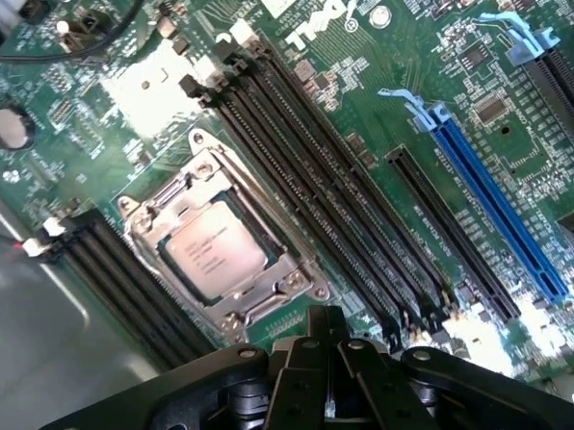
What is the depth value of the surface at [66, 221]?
18.9cm
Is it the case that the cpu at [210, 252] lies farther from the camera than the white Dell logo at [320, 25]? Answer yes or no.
yes
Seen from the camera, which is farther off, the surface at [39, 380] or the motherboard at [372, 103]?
the surface at [39, 380]
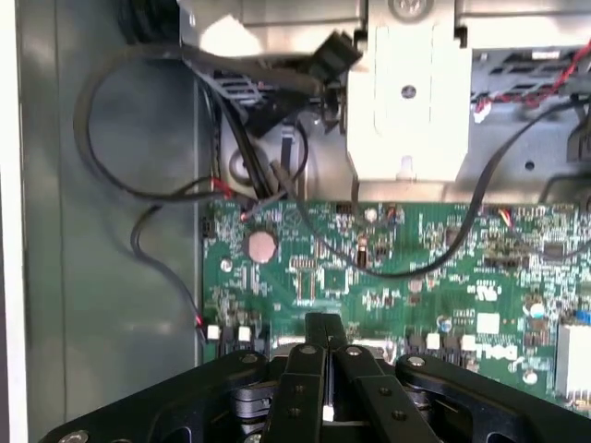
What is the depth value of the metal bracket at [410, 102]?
14.8cm
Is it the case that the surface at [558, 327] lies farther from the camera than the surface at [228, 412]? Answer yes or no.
yes
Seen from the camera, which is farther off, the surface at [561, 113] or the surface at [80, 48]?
the surface at [561, 113]
